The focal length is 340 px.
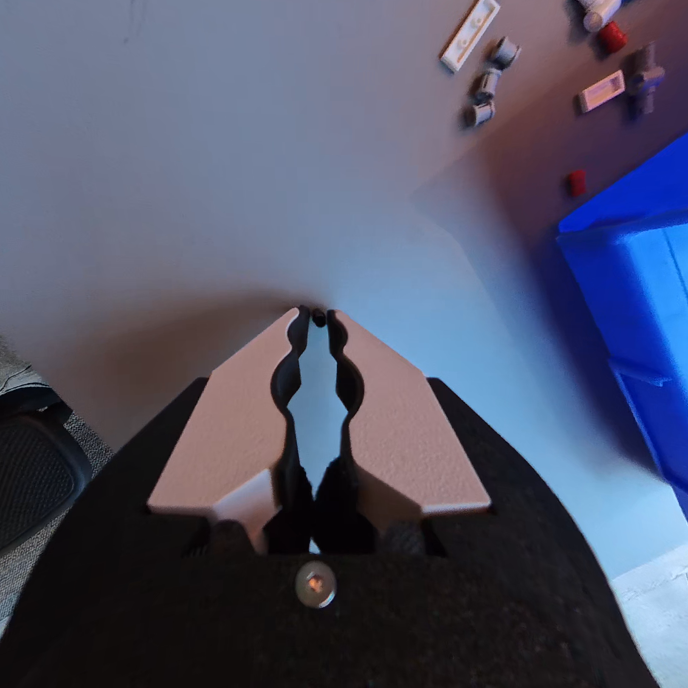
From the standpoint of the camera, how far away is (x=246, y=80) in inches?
4.98

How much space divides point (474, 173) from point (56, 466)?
28.5 centimetres

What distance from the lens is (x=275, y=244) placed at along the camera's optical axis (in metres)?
0.144

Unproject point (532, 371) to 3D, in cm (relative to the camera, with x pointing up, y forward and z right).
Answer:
(-1.4, 18.1, 9.6)

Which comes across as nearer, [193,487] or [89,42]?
[193,487]

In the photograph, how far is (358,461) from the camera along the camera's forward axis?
2.83 inches

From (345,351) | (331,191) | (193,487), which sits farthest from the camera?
(331,191)

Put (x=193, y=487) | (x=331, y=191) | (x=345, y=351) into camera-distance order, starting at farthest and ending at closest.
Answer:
(x=331, y=191), (x=345, y=351), (x=193, y=487)

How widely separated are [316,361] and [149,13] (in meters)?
0.142

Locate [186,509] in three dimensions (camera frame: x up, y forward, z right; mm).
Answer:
(-31, 61, -29)

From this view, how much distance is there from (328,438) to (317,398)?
2.4 centimetres

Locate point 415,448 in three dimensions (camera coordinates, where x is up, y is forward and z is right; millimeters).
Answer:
(-23, 76, 16)

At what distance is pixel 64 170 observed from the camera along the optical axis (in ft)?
0.408

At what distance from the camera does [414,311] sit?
6.39 inches

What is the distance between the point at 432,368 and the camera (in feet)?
0.565

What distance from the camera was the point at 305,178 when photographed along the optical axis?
0.139m

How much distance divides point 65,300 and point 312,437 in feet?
0.413

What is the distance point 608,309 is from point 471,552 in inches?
4.77

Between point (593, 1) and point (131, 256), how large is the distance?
199 mm

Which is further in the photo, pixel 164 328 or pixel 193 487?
pixel 164 328

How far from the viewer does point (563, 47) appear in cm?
14.0

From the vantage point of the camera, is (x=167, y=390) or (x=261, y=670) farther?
(x=167, y=390)

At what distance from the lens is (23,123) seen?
0.388 feet
